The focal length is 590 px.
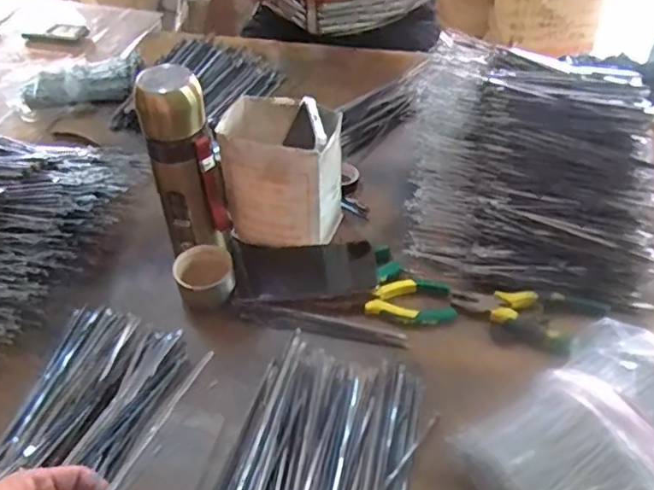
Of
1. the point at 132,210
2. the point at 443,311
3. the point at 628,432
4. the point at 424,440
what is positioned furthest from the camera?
the point at 132,210

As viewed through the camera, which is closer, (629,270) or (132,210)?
(629,270)

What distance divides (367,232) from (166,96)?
1.011 ft

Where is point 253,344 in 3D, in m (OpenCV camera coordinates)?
(-0.076, 0.102, 0.604)

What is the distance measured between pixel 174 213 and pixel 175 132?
105 mm

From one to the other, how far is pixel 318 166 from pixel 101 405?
12.25 inches

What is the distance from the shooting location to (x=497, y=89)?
66.9 cm

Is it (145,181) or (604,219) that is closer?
(604,219)

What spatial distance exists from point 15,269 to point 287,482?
0.348 metres

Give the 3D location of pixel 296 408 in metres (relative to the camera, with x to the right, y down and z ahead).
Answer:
(-0.028, 0.144, 0.522)

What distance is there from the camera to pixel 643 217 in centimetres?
65.6

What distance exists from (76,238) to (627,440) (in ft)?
1.847

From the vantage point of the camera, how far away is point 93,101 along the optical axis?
88.6cm

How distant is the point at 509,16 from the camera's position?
2.037 meters

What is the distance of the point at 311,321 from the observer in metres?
0.613

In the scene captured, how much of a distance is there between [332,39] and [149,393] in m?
0.786

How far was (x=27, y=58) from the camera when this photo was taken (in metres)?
0.990

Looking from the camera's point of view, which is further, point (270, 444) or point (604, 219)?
point (604, 219)

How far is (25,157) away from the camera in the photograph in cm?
63.4

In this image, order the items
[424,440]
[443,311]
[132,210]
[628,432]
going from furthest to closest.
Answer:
[132,210] > [443,311] > [424,440] > [628,432]

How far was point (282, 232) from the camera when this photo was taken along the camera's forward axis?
67.2cm

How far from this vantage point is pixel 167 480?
20.53 inches

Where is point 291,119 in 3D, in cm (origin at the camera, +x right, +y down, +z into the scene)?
(-4.1, -14.3, 66.4)
